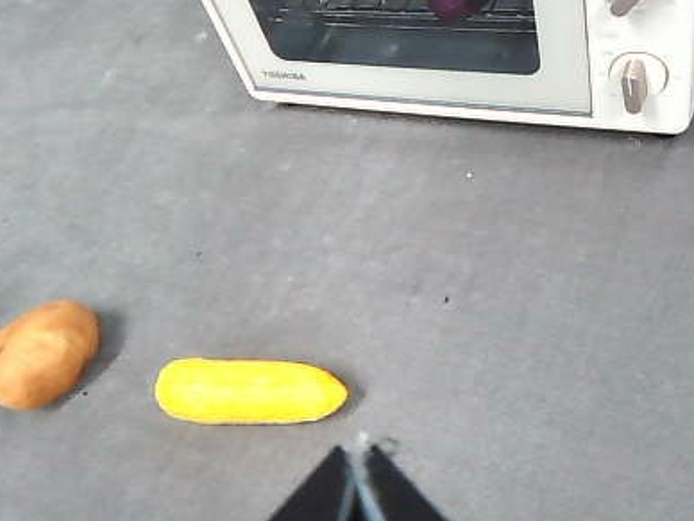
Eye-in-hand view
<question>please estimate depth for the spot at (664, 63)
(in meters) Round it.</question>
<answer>0.52m</answer>
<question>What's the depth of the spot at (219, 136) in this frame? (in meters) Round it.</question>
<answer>0.74m</answer>
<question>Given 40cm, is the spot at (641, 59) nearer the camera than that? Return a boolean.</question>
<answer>False</answer>
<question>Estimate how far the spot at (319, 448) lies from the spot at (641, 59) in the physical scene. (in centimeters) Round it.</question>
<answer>32cm</answer>
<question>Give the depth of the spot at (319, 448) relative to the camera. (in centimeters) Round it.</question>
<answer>52cm</answer>
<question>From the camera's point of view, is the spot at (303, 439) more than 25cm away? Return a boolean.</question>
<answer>True</answer>
